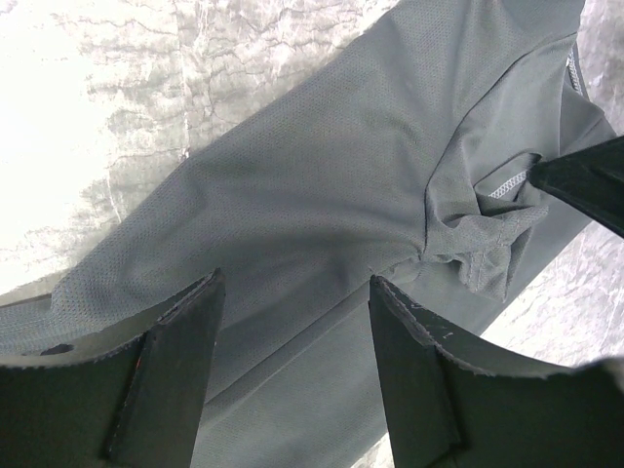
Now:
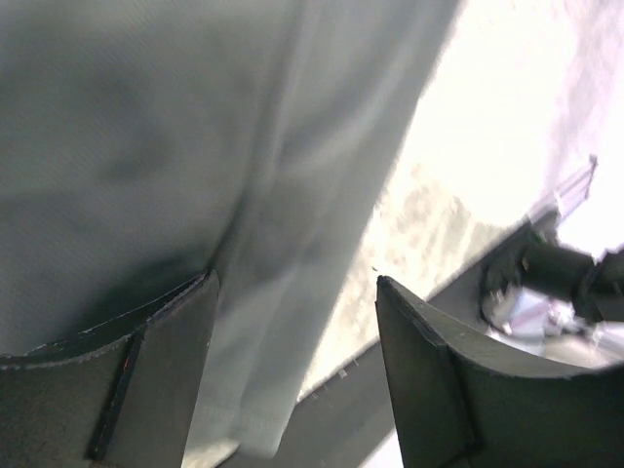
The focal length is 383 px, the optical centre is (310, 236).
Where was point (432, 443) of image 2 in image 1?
on the gripper
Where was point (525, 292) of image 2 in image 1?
out of view
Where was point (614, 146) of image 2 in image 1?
out of view
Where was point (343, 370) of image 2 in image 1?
out of view
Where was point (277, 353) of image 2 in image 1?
out of view
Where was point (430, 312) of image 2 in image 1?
on the gripper
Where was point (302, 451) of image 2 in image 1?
out of view
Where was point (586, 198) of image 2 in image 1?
out of view
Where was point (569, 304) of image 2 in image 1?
out of view
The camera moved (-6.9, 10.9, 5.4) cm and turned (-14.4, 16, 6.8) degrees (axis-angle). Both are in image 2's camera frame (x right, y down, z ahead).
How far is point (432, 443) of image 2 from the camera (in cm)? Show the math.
Same point in image 1: it moves with the camera, so can't triangulate
Depth ≈ 8.2 cm
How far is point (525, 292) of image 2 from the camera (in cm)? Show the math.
Same point in image 1: out of view, so can't triangulate
Depth ≈ 43.8 cm
